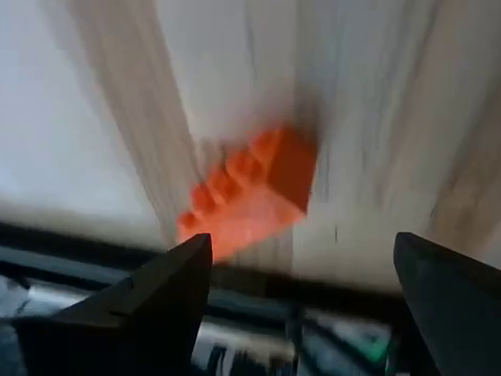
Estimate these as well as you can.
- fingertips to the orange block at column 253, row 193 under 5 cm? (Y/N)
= Y
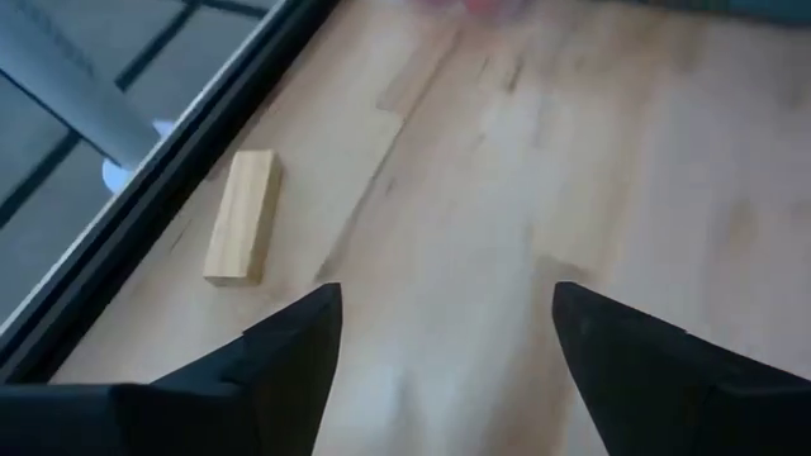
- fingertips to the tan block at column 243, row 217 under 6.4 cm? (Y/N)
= N
